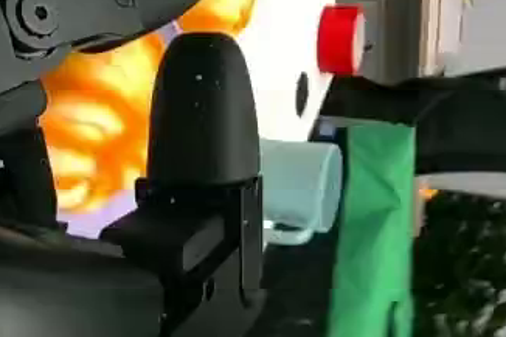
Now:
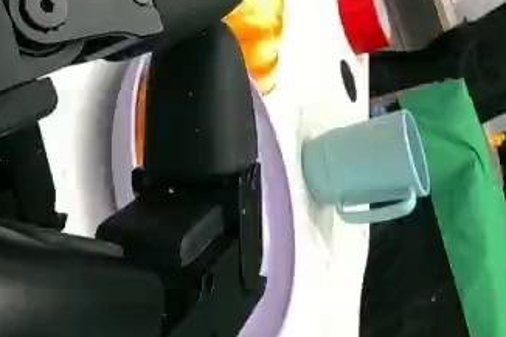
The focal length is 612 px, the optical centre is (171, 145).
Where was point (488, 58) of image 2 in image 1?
[447, 116]
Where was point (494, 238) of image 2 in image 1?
[382, 285]
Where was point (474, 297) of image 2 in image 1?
[341, 333]
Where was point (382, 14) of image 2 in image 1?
[359, 41]
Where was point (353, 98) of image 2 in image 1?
[299, 113]
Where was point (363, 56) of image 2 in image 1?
[327, 76]
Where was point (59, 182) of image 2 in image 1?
out of view
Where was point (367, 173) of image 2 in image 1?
[275, 192]
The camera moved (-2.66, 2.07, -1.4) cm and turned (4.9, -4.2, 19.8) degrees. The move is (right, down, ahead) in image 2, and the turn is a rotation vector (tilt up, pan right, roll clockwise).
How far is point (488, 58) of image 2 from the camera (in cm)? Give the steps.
In image 1: (447, 116)
Lens distortion: small
Without the rotation = (447, 116) rotated by (-4.9, 4.2, -19.8) degrees = (482, 65)
Disparity in y = 65 − 58 = 7 px, too small to triangulate
Depth ≈ 137.3 cm
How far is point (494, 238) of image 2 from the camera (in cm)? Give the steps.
In image 1: (382, 285)
Lens distortion: small
Without the rotation = (382, 285) rotated by (-4.9, 4.2, -19.8) degrees = (484, 253)
Disparity in y = 253 − 238 = 15 px
Pixels from centre = 253 − 145 = 108 px
Depth = (focal length × move down − pixels from centre × move ahead) ÷ disparity = (612 × 2.07 − 108 × (-1.4)) ÷ 15 = (1266.84 − (-151.2)) ÷ 15 = 1418.04 ÷ 15 = 94.5 cm
